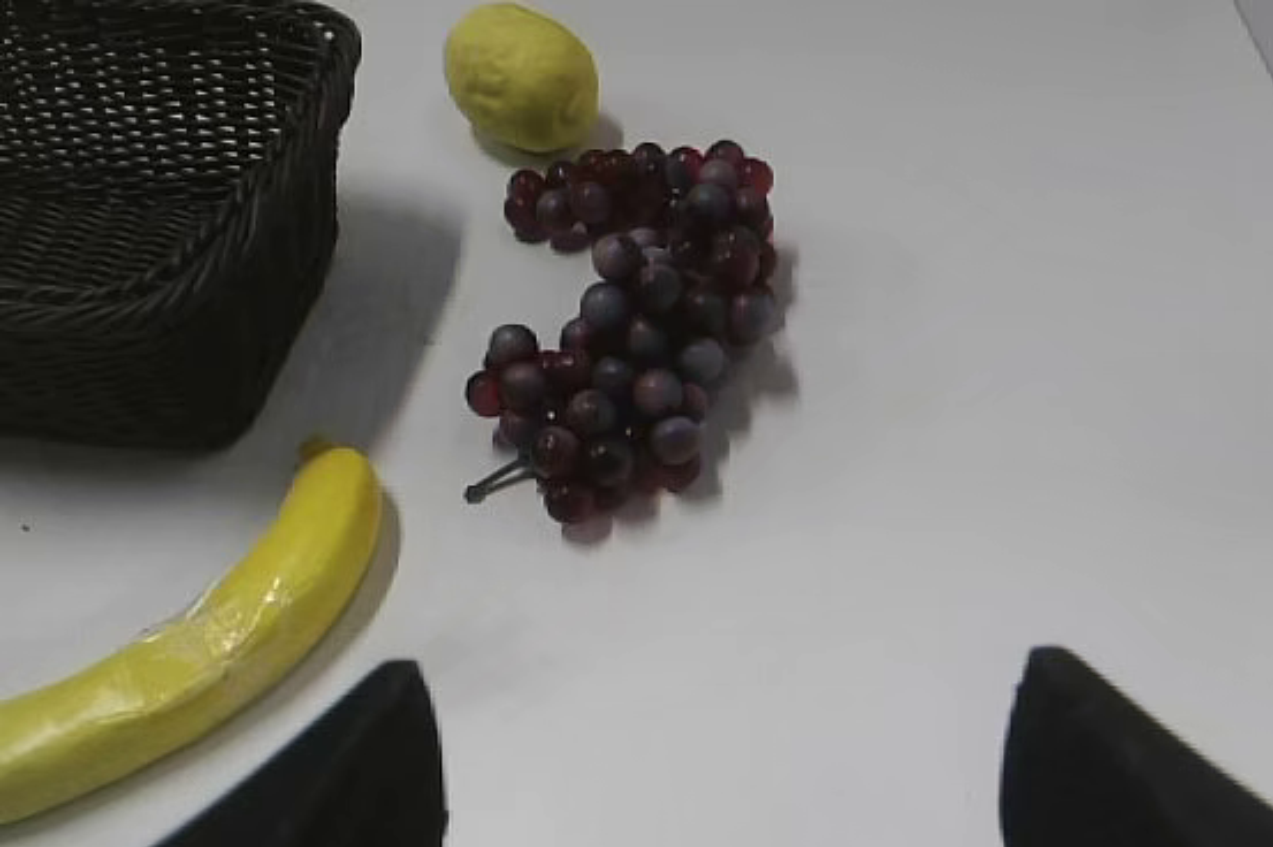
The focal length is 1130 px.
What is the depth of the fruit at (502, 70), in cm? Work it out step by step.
Physical size ≈ 7.7 cm
Opposite edges: (446, 46), (596, 110)
Size in pixels = √((596 - 446)² + (110 - 46)²) = 163 px
Distance = focal length × physical size / size in pixels = 1130 × 7.7 / 163 = 53.4 cm
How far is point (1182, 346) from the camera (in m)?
0.476
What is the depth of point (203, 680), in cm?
35.8
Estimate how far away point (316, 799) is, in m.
0.088
